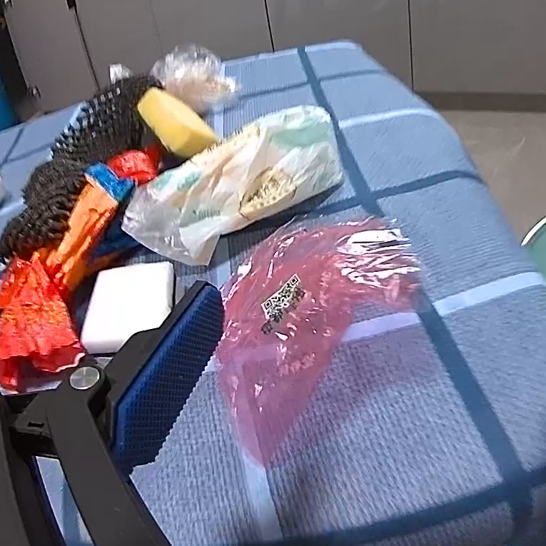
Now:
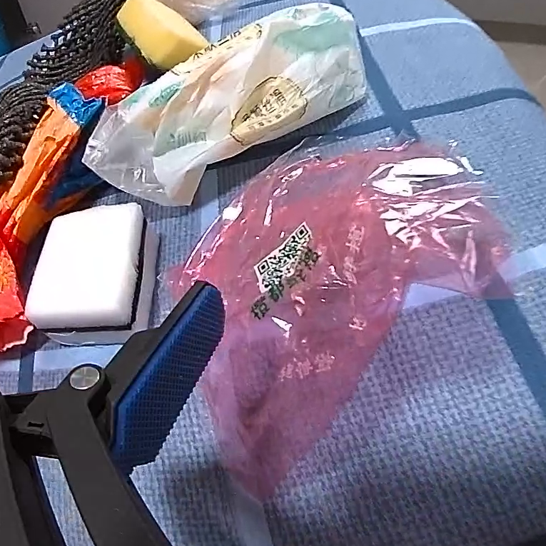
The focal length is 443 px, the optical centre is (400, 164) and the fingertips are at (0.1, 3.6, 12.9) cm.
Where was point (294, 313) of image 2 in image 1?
[288, 335]
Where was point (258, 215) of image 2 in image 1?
[263, 271]
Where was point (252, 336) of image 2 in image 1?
[258, 353]
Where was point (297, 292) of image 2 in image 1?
[291, 321]
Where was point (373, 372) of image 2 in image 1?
[345, 379]
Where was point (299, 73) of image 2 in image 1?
[289, 164]
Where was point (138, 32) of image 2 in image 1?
[156, 124]
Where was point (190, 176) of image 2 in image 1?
[209, 243]
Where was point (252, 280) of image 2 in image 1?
[260, 314]
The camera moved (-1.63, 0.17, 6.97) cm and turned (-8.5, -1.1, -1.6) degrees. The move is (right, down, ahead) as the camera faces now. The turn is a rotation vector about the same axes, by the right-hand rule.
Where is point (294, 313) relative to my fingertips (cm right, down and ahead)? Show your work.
In image 1: (288, 335)
Lens distortion: too large to triangulate
Estimated depth ≈ 14.3 cm
Right of the camera ≈ -3.7 cm
Down from the camera ≈ 5.1 cm
From the fingertips = (right, down, depth) - fingertips = (-3.7, 5.1, 14.3) - (0.1, 3.6, 12.9) = (-3.8, 1.5, 1.4) cm
Would the fingertips close on that exact spot? no
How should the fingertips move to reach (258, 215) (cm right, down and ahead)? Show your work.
In image 1: (263, 271)
Lens distortion: too large to triangulate
Estimated depth ≈ 16.2 cm
Right of the camera ≈ -5.4 cm
Down from the camera ≈ 2.0 cm
From the fingertips = (right, down, depth) - fingertips = (-5.4, 2.0, 16.2) - (0.1, 3.6, 12.9) = (-5.5, -1.6, 3.3) cm
Would the fingertips close on that exact spot? no
